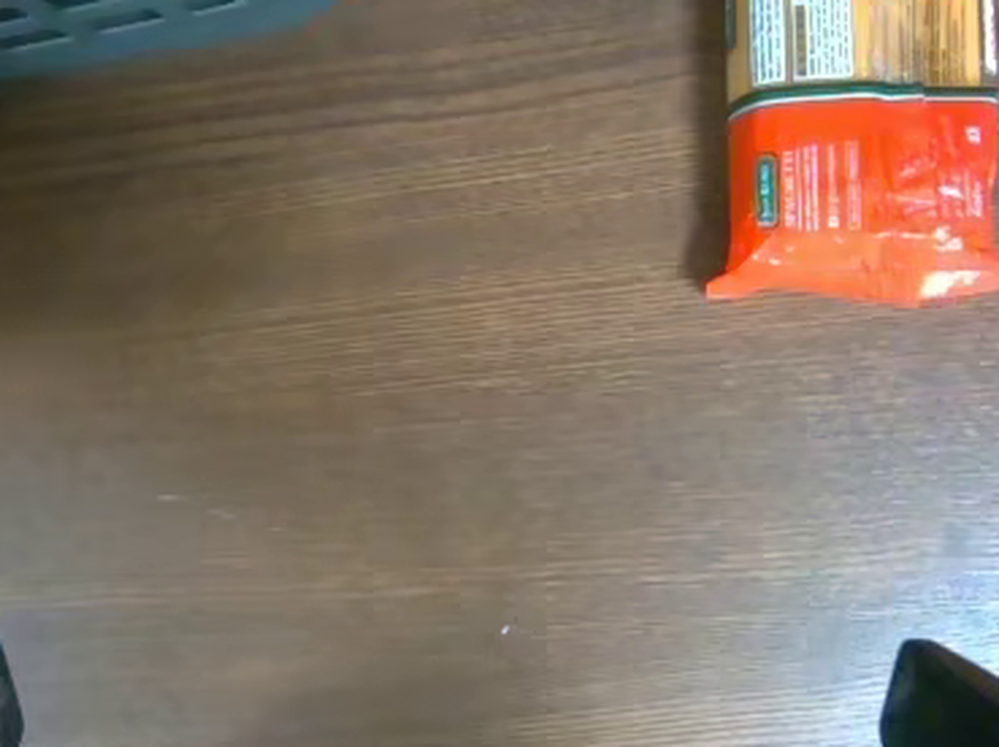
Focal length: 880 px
1. distance camera the orange snack pack
Use mm.
288 mm
2. Identify whether the orange snack pack is left or right of the gripper in the image.
right
3. in gripper frame, up/down to the orange snack pack? Use mm.
up 53 mm
